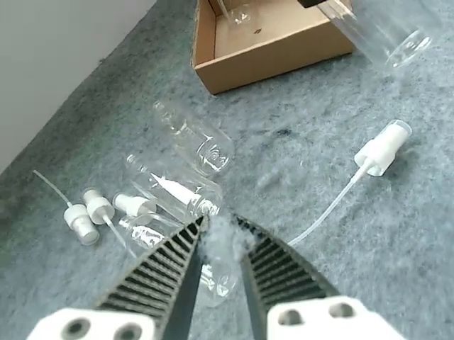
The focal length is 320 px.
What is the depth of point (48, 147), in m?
0.42
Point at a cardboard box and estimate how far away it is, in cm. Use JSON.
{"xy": [294, 37], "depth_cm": 28.6}
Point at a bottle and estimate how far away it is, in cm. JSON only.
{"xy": [207, 149], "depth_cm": 31.5}
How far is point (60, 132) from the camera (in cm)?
43.2
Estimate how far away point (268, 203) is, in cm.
26.0
